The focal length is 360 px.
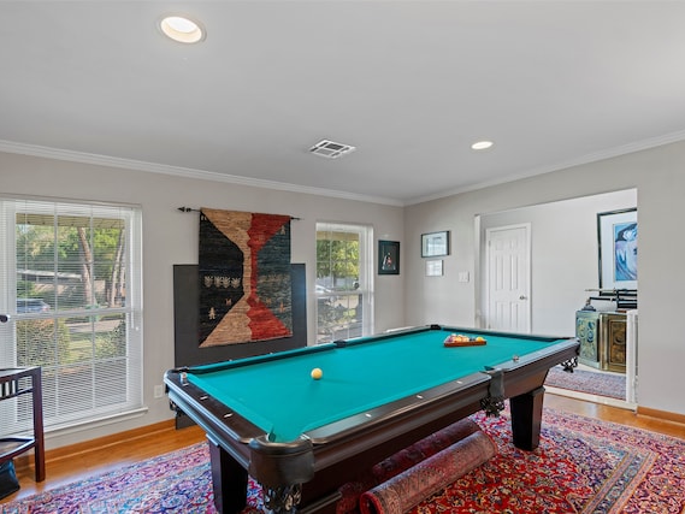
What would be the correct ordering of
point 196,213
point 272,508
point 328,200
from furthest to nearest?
point 328,200 → point 196,213 → point 272,508

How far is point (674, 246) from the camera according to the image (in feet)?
9.43

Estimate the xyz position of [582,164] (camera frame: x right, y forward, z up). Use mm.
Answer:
(2223, 3360, 861)

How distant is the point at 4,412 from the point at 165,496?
1501 mm

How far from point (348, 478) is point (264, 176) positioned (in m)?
2.95

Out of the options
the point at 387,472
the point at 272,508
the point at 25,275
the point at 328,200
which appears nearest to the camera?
the point at 272,508

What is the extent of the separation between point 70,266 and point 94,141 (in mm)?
1006

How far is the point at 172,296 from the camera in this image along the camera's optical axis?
3.29 m

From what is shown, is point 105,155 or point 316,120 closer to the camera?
point 316,120

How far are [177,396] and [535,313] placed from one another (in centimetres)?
513

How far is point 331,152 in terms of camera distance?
2982 millimetres

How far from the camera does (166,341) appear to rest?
3.26m

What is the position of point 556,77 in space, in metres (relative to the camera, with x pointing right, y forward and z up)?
(1.12, 1.89, 0.94)

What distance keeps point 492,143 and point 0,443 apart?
4.19 m

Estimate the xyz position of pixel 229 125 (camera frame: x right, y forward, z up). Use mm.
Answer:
(-766, 2450, 888)

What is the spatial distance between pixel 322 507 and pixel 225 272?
2.54 meters

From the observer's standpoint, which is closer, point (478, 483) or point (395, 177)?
point (478, 483)

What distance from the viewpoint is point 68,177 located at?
112 inches

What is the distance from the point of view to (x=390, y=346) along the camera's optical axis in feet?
8.86

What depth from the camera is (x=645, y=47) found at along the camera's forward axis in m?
1.66

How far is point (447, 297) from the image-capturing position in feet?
15.2

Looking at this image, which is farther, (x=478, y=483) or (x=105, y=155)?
(x=105, y=155)

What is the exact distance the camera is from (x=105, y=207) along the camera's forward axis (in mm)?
3026
